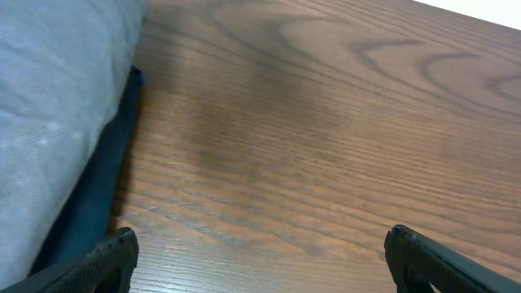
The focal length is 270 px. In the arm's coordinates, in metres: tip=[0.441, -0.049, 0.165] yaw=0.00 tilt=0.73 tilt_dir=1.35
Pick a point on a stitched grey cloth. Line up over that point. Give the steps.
Stitched grey cloth: pixel (69, 37)
Where the gripper would land: (227, 224)
Error right in the picture ≈ -0.105 m
Error up in the picture ≈ 0.108 m
Picture right, in the arm's axes = (cos(yaw), sin(yaw)) = (cos(0.00), sin(0.00)) = (1.000, 0.000)
Picture up, in the arm's axes = (-sin(yaw), cos(yaw)) = (0.000, 1.000)
Move = error right × picture right + error up × picture up = -0.105 × (1.000, 0.000) + 0.108 × (0.000, 1.000) = (-0.105, 0.108) m
New position = tip + move = (0.441, -0.049) + (-0.105, 0.108) = (0.336, 0.059) m
Distance to move = √((-0.105)² + 0.108²) = 0.151 m
Already lined up (within 0.02 m)? 0.151 ≥ 0.02, so no
